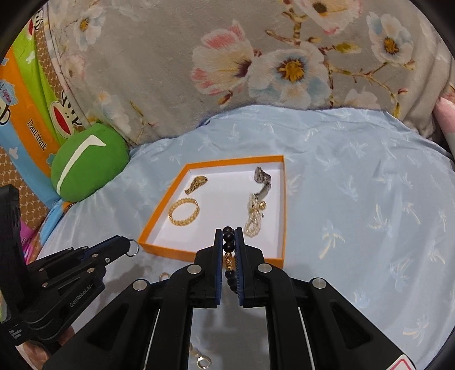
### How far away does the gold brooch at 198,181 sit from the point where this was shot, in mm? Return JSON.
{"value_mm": 348}

